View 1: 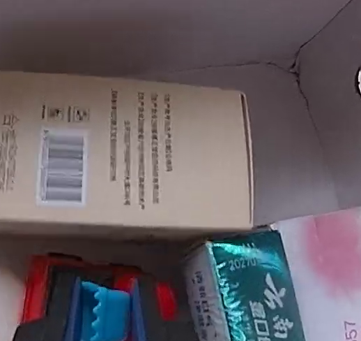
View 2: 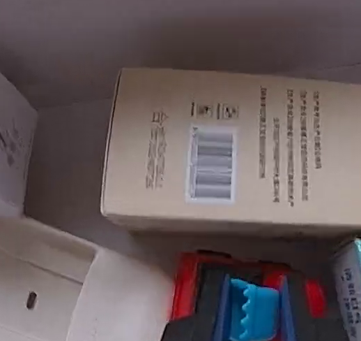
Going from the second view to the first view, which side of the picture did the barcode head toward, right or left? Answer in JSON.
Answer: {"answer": "left"}
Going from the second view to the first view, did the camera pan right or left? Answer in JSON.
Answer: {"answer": "right"}
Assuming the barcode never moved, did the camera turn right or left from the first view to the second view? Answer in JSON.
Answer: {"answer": "left"}
